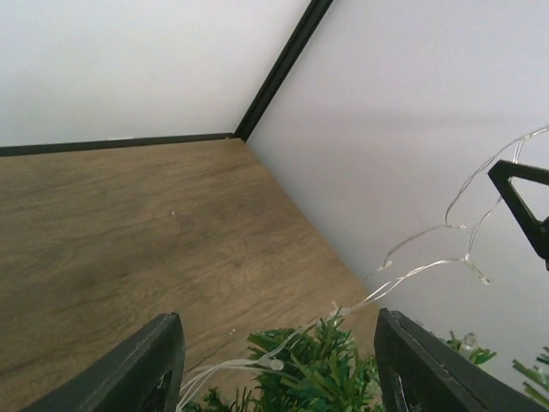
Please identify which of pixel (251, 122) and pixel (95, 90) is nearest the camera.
Pixel (95, 90).
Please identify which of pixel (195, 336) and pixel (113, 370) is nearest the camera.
Pixel (113, 370).
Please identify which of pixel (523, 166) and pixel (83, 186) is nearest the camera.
Pixel (523, 166).
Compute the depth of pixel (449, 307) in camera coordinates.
~688 mm.
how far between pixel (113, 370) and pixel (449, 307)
~755 mm.
